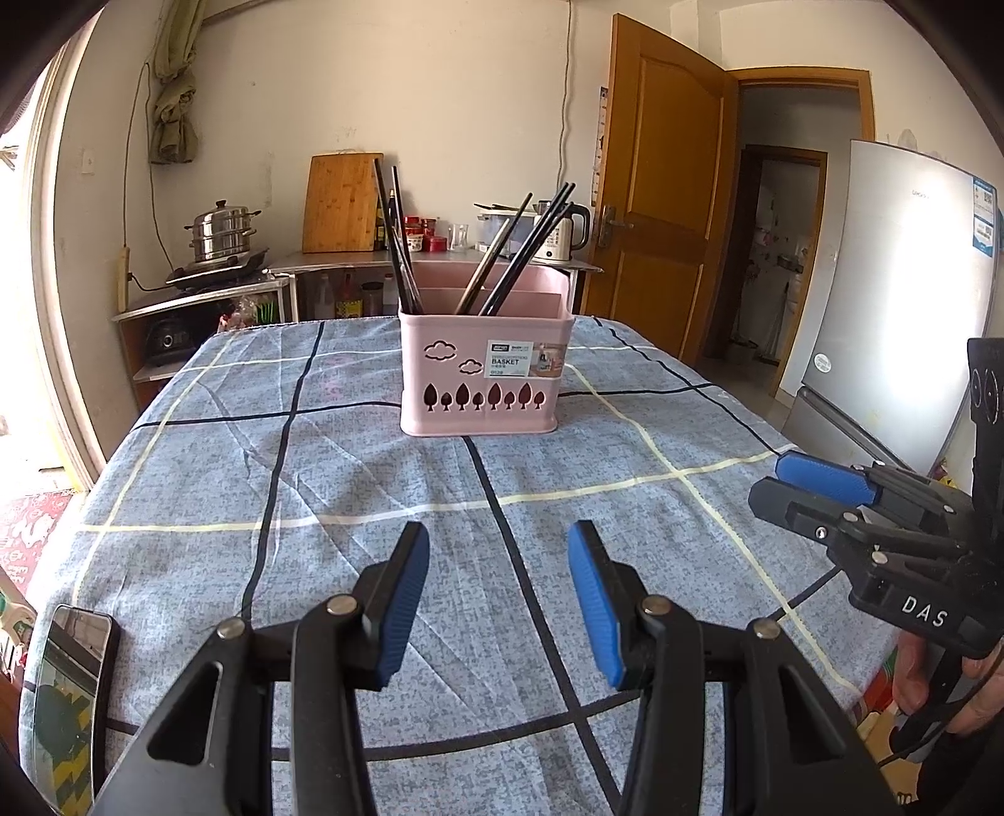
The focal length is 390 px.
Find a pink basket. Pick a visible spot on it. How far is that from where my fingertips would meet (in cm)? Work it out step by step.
Where the fingertips would meet: pixel (496, 532), depth ≈ 13.1 cm
Pink basket: pixel (487, 371), depth ≈ 32.0 cm
Ahead = object depth - fingertip depth = 32.0 - 13.1 = 18.9 cm
Right of the fingertips ≈ -0.8 cm
Down from the fingertips ≈ -8.5 cm
Total distance = √(ahead² + right² + down²) = √(18.9² + (-0.8)² + (-8.5)²) = 20.7 cm
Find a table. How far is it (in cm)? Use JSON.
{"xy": [189, 503], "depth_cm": 22.2}
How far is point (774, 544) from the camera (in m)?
0.241
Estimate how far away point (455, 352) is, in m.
0.305
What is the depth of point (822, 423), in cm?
75.8
